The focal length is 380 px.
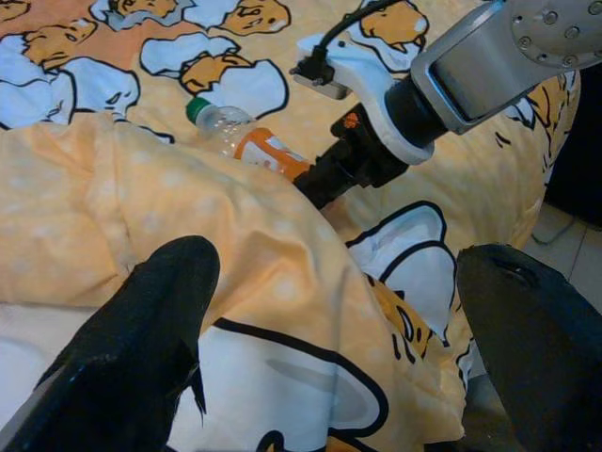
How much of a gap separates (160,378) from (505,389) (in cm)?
6.8

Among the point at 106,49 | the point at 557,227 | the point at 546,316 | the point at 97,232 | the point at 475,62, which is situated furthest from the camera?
the point at 557,227

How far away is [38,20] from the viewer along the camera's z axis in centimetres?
55.8

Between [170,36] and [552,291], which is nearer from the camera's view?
[552,291]

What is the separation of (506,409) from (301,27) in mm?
563

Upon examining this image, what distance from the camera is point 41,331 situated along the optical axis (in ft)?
0.896

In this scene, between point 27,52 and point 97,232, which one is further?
point 27,52

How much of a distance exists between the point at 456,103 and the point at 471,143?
0.213 m

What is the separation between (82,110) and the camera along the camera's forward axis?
41.6 centimetres

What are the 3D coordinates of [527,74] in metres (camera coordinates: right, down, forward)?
(0.109, -0.075, 0.188)

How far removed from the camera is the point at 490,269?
86 millimetres

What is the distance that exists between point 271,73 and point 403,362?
35.7 cm

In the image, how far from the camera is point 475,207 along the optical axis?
1.245 ft

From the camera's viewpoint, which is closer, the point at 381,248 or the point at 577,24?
the point at 577,24

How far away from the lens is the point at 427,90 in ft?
0.714

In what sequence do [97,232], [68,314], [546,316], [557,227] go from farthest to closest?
[557,227] → [68,314] → [97,232] → [546,316]

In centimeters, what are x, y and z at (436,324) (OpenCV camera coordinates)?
(11.7, 8.6, 34.2)

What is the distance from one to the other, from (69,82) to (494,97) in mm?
466

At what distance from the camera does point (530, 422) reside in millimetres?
71

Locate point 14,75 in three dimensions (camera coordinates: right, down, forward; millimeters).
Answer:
(-354, -185, 466)

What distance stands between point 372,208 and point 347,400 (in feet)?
0.578

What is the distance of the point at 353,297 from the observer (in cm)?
21.8

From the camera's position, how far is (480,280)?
9.0 centimetres
